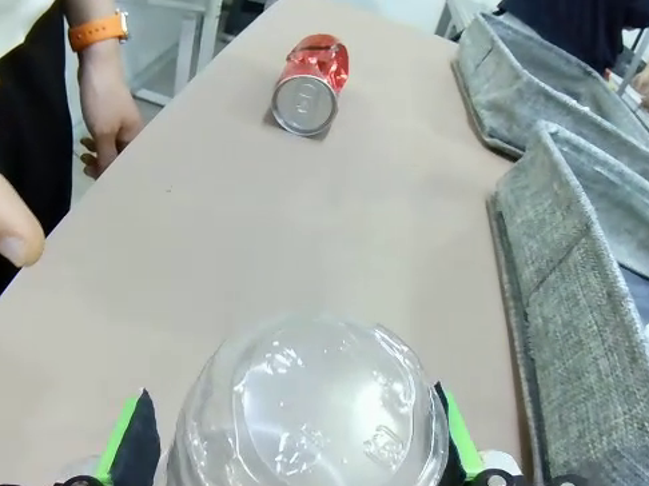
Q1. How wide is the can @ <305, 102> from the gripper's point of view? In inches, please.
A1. 1.9 inches

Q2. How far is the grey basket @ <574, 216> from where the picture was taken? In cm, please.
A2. 23.4 centimetres

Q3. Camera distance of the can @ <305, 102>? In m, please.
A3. 0.357 metres

